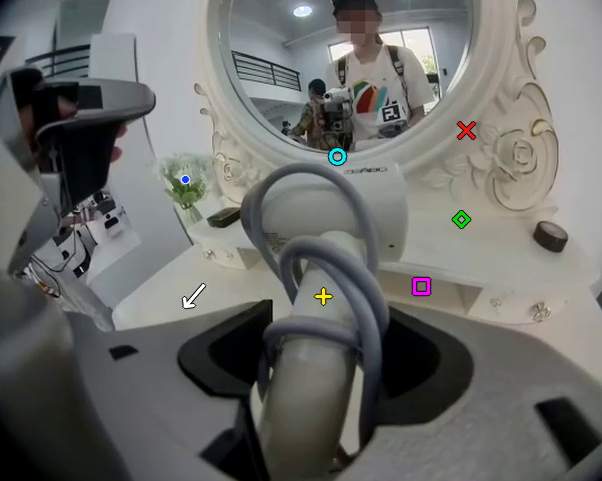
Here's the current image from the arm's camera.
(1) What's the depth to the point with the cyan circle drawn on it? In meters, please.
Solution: 0.23 m
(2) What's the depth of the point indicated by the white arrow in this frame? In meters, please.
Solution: 0.30 m
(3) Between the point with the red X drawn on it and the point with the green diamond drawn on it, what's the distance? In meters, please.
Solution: 0.13 m
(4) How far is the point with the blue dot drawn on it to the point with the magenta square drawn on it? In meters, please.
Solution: 0.53 m
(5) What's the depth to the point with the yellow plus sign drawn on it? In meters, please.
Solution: 0.09 m
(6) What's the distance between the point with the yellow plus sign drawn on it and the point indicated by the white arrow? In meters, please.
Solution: 0.34 m
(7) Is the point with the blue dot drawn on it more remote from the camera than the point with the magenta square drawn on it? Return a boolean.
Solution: true
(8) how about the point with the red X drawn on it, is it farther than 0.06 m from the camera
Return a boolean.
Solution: true
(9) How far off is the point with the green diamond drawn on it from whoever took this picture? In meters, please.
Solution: 0.18 m
